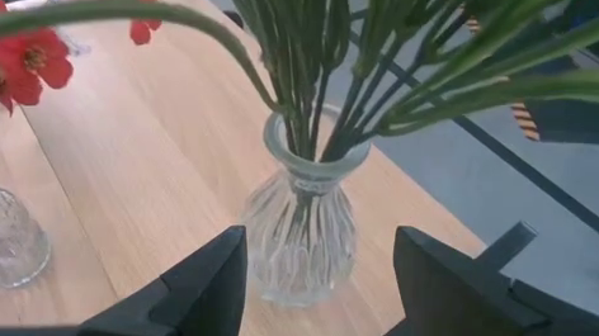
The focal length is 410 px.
straight-line distance the spot at (x=212, y=181) to the spot at (x=363, y=175) (meters)	0.097
camera depth of the spot at (x=458, y=195) (meters)	1.731
Distance (the spot at (x=520, y=178), the spot at (x=125, y=61)) (meters)	1.871
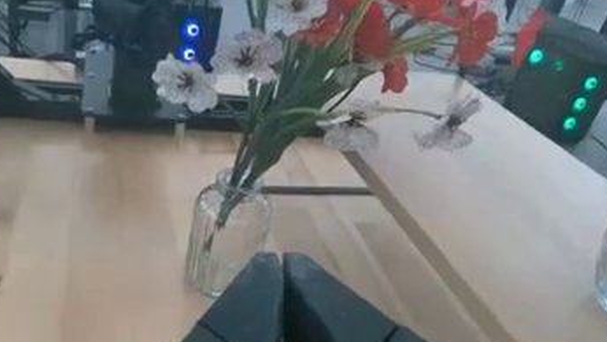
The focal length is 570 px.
straight-line distance the spot at (x=142, y=216) to the spot at (x=171, y=202) (meters)	0.038
camera depth of the spot at (x=483, y=114) (meters)	0.516
Distance (the spot at (x=483, y=114), the spot at (x=306, y=93)) (meters)	0.233
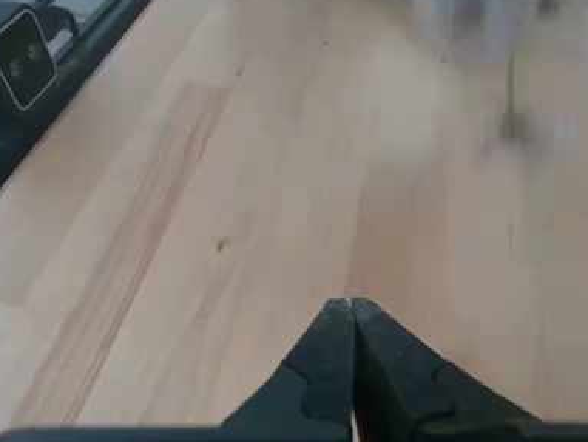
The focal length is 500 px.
straight-line distance the spot at (x=358, y=258) to the spot at (x=374, y=76) (meters)	0.156
camera depth of the spot at (x=358, y=258) (meters)	0.246
Distance (the spot at (x=375, y=197), the spot at (x=476, y=201)) (meters)	0.057
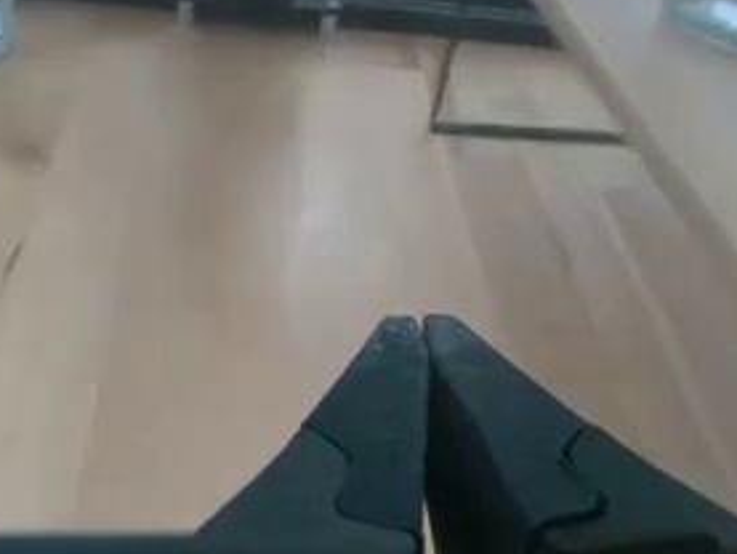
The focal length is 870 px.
straight-line distance the spot at (x=607, y=270) to the spot at (x=341, y=438) (meters)	0.427
camera depth of the spot at (x=341, y=438) (meters)	0.073
Distance (the spot at (x=379, y=222), the spot at (x=506, y=46)) (meters)	0.257
